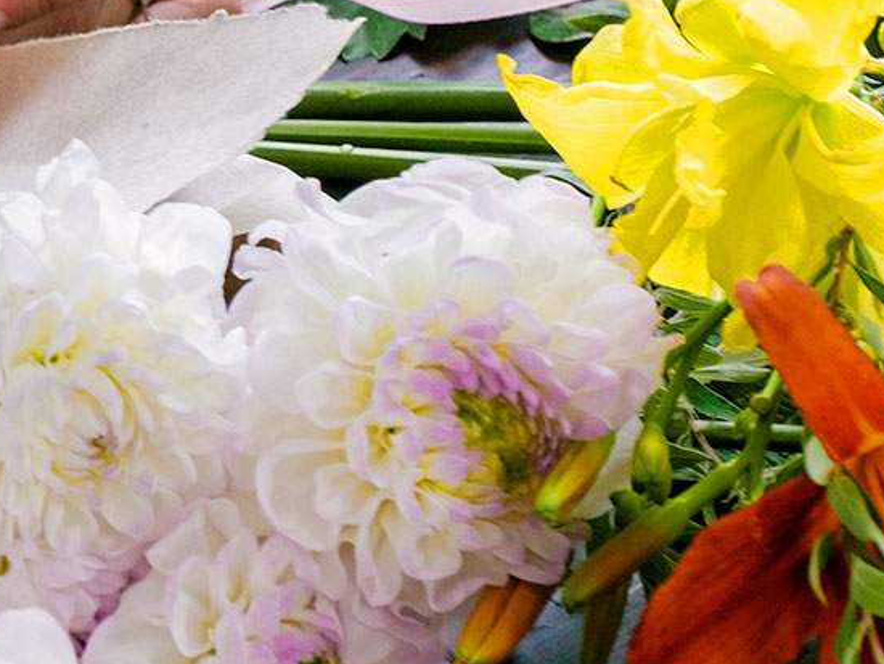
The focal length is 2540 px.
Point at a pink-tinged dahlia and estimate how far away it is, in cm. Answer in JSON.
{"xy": [71, 383], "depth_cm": 50.0}
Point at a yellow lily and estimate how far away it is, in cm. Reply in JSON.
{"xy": [753, 122], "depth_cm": 50.3}
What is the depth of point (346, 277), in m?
0.51
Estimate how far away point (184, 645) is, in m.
0.51
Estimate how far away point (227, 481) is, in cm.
52.7
